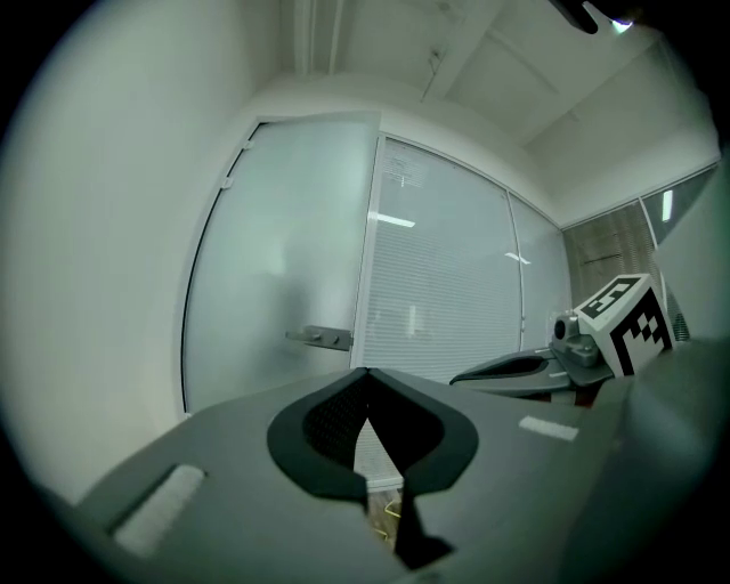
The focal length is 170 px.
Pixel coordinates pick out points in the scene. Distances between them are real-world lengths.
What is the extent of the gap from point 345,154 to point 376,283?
81.7 centimetres

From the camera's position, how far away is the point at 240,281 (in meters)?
0.696

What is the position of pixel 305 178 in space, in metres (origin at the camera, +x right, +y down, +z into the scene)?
(-0.335, -0.614, 0.816)

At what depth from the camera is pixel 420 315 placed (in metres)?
0.849

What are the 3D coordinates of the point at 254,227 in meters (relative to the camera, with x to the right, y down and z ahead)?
(-0.550, -0.311, 0.737)

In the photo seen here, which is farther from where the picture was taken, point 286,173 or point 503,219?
point 503,219

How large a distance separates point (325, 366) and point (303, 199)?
32.86 inches

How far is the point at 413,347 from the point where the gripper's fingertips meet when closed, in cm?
78.2

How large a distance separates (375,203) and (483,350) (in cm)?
107.3

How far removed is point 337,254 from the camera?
31.61 inches

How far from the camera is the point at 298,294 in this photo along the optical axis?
2.445ft

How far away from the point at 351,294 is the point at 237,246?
1.995 ft

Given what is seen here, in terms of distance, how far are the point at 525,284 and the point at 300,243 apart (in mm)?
1590

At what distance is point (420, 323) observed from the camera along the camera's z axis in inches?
33.22

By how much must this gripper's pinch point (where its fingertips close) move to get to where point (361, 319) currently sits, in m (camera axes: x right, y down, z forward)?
(-0.032, 0.082, 0.670)

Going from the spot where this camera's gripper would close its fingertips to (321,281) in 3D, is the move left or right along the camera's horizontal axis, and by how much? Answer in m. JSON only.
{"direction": "left", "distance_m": 0.215}

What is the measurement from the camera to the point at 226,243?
2.294 ft

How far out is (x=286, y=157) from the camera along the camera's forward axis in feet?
2.658

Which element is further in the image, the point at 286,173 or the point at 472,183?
the point at 472,183

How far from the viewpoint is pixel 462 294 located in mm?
919

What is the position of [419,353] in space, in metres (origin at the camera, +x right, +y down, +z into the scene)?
(0.268, 0.318, 0.823)

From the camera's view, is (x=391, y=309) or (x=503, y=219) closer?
(x=391, y=309)

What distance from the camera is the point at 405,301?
84.1cm

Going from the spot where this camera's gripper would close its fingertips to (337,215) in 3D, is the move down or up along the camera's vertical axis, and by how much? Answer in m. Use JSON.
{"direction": "up", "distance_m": 0.437}

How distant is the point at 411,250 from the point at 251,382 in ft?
3.356
